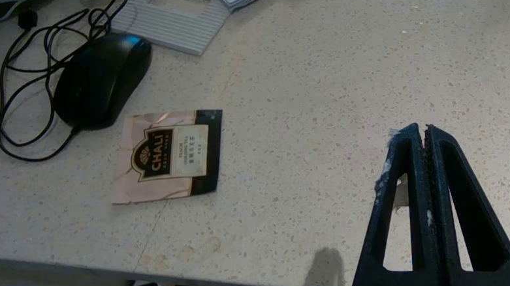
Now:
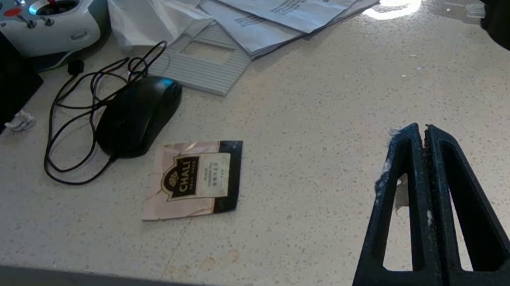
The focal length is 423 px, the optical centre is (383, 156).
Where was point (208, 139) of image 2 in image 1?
[183, 108]
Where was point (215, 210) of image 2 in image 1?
[193, 192]
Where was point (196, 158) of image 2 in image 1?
[169, 131]
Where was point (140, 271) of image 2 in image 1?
[112, 261]
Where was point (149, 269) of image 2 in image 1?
[122, 259]
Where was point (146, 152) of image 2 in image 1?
[113, 123]
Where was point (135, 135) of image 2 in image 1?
[98, 105]
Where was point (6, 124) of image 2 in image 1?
out of view
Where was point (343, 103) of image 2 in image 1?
[335, 65]
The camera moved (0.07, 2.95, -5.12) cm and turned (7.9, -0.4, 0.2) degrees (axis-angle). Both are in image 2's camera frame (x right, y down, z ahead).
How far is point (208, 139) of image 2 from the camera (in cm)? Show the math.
Same point in image 1: (183, 108)
Lens distortion: small
With the camera's turn undone = (183, 108) rotated by (-7.9, 0.4, -0.2) degrees = (188, 167)
Disparity in y = 167 - 139 = 28 px
Pixels from centre = 167 - 156 = 11 px
Depth = (focal length * move down - pixels from centre * move ahead) / disparity = (423 * 2.95 - 11 * (-5.12)) / 28 = (1247.85 - (-56.32)) / 28 = 1304.17 / 28 = 46.6 cm
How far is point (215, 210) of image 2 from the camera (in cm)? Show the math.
Same point in image 1: (193, 192)
Lens distortion: small
With the camera's turn undone = (193, 192) rotated by (-7.9, 0.4, -0.2) degrees = (193, 252)
Disparity in y = 252 - 210 = 42 px
Pixels from centre = 252 - 156 = 96 px
Depth = (focal length * move down - pixels from centre * move ahead) / disparity = (423 * 2.95 - 96 * (-5.12)) / 42 = (1247.85 - (-491.52)) / 42 = 1739.37 / 42 = 41.4 cm
